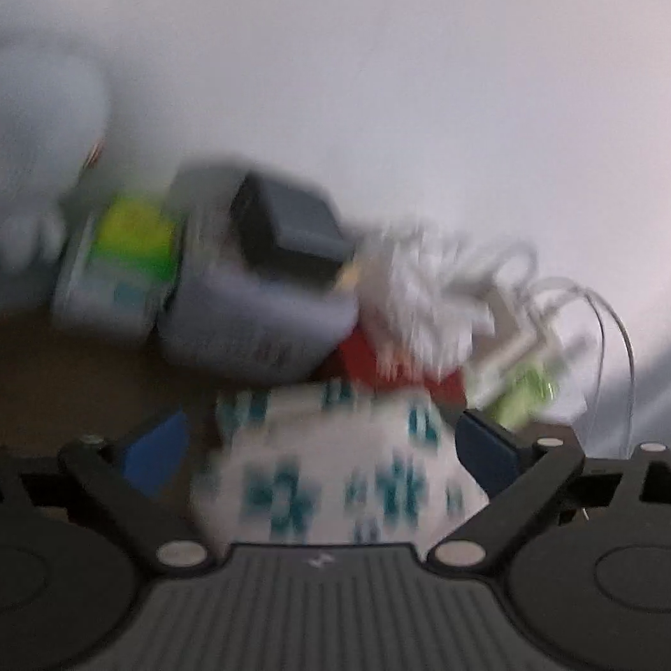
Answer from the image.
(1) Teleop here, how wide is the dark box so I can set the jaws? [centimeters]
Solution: It measures about 7.7 cm.
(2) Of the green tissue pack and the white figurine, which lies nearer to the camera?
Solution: It looks like the white figurine is nearer.
